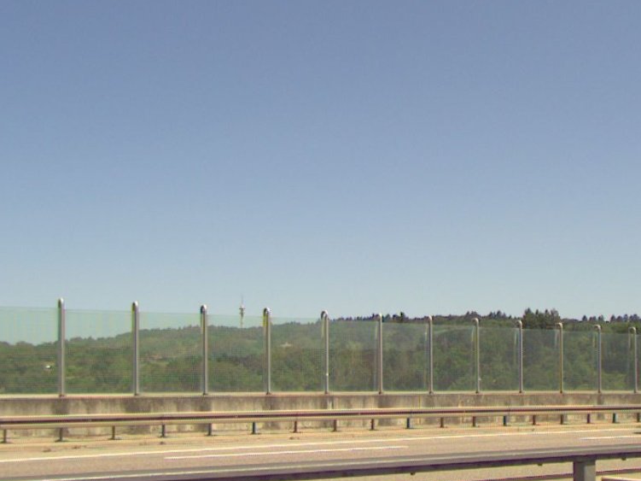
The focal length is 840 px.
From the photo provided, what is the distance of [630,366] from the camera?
107 ft

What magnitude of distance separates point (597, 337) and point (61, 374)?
20.0 m

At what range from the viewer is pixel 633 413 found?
103 feet

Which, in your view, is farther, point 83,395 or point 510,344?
point 510,344

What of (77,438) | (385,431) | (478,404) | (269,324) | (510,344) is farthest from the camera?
(510,344)

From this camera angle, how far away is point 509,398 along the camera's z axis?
29490 mm

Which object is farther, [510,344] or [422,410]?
[510,344]

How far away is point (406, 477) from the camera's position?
1200 centimetres

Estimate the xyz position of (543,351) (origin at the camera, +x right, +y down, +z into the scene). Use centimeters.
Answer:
(828, 393, 3059)

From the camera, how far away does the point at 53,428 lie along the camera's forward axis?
22.1m

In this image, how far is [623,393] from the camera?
32.2 m

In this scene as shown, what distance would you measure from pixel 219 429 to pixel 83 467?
8.93m

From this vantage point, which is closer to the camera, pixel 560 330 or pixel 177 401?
pixel 177 401

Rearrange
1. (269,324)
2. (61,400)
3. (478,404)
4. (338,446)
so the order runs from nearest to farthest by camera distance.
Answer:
(338,446) → (61,400) → (269,324) → (478,404)

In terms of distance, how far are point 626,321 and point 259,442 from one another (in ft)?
62.9

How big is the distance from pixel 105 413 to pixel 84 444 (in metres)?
1.70

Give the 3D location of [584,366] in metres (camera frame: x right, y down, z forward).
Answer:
(10.23, 4.66, 31.75)

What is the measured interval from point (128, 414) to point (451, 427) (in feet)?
32.4

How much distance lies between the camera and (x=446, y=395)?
28.3 m

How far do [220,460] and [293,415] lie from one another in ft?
33.9

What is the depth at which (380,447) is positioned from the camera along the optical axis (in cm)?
1757

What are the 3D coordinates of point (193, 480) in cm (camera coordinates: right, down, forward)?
(-184, 333, 1193)

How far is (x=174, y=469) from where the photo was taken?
44.3 ft
